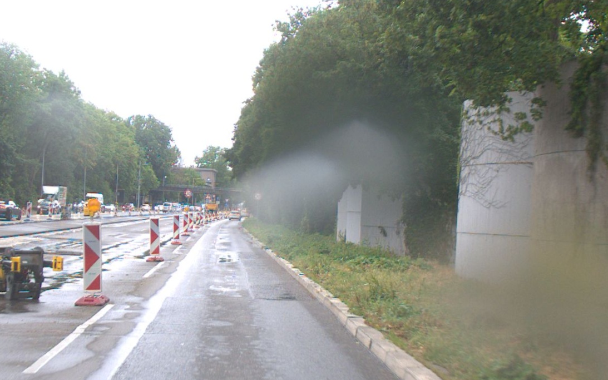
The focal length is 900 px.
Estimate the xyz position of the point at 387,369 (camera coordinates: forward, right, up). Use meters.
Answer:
(9.04, 0.84, -1.71)

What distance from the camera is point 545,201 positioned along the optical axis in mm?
16720

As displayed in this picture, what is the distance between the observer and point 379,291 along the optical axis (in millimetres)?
14385

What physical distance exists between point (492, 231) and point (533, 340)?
10912 mm

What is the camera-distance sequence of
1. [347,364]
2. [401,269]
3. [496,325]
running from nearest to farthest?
[347,364] < [496,325] < [401,269]

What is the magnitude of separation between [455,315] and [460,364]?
13.2 ft

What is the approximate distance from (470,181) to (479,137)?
3.30ft

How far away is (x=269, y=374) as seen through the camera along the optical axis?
8.52 meters

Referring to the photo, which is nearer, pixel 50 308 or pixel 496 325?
pixel 496 325

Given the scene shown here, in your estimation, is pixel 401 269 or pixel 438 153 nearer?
pixel 401 269

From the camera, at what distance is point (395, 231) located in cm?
3267

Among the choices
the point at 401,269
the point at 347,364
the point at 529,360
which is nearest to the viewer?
the point at 529,360

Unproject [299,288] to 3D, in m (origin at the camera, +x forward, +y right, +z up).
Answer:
(18.42, -0.09, -1.92)

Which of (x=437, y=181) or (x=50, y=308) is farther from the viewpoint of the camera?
(x=437, y=181)

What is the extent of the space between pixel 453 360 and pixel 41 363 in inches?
157

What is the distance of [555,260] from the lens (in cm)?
1621

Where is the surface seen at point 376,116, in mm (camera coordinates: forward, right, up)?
(30767, 2460, 2399)

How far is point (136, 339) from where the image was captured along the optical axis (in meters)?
10.4

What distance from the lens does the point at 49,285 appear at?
17.1m

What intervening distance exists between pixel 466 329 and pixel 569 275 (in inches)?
237

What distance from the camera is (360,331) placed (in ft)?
37.7

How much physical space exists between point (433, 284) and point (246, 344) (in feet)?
24.2

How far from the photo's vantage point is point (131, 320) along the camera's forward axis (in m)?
12.3
